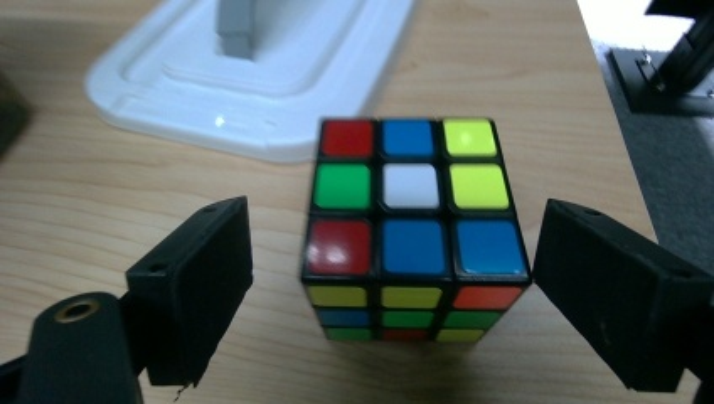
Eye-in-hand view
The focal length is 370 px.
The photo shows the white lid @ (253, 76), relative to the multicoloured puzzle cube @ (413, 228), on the left.
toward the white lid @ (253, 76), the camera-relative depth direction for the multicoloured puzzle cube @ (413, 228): farther
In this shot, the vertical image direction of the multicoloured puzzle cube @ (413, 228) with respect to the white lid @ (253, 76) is down.
